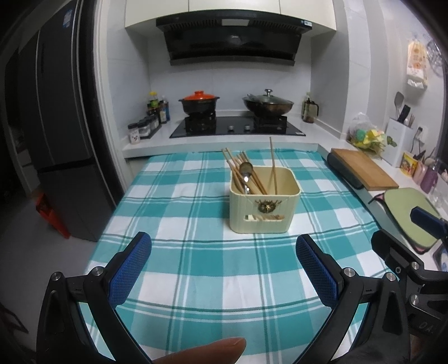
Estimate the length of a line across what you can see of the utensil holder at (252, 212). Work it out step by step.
Real size ≈ 15.5 cm
Opposite edges: (229, 199), (299, 199)
Apparent size = 299 − 229 = 70 px
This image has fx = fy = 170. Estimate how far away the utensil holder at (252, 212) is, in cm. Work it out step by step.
Depth = focal length × real size / apparent size = 170 × 15.5 / 70 = 37.6 cm
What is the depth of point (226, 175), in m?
0.645
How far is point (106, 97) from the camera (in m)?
0.586
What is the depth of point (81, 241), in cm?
118.3
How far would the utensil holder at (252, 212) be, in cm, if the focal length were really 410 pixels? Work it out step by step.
Depth = focal length × real size / apparent size = 410 × 15.5 / 70 = 90.8 cm
